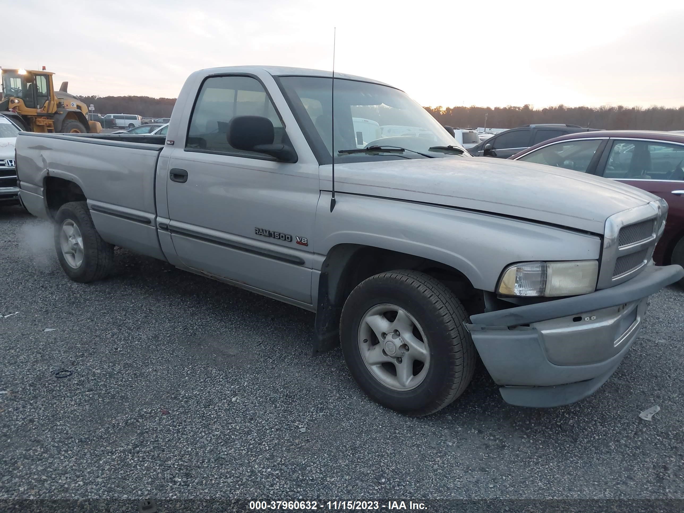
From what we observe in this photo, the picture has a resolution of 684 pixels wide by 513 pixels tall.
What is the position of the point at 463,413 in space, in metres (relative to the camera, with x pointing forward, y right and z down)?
(2.97, 0.68, 0.89)

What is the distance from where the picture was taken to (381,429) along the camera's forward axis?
2.79 metres

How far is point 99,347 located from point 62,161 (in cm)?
210

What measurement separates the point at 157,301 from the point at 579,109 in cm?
4329

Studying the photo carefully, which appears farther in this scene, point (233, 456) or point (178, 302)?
point (178, 302)

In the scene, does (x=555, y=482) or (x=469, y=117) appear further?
(x=469, y=117)

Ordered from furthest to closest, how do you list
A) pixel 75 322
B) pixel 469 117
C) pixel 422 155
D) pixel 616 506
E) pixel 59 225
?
pixel 469 117 > pixel 59 225 > pixel 75 322 > pixel 422 155 > pixel 616 506

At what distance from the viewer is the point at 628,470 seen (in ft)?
8.21

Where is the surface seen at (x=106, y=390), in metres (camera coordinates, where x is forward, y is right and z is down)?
(3.11, -1.39, 0.79)

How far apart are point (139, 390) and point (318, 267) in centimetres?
129

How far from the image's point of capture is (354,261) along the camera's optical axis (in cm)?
309

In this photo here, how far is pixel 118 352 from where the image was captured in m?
3.62

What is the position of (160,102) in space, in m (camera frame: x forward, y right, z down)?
(67.56, -23.27, -19.80)

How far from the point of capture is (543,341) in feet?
7.79

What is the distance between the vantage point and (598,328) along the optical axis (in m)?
2.40

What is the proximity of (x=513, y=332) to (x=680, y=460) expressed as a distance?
1.09 metres

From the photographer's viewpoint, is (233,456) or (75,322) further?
(75,322)

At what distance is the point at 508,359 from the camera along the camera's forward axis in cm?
246

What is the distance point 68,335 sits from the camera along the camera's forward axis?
3.88 metres

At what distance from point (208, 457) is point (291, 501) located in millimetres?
507

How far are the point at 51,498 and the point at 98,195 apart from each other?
9.54 feet

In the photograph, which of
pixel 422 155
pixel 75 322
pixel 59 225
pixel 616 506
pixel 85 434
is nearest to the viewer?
pixel 616 506

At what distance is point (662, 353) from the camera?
3.77 metres
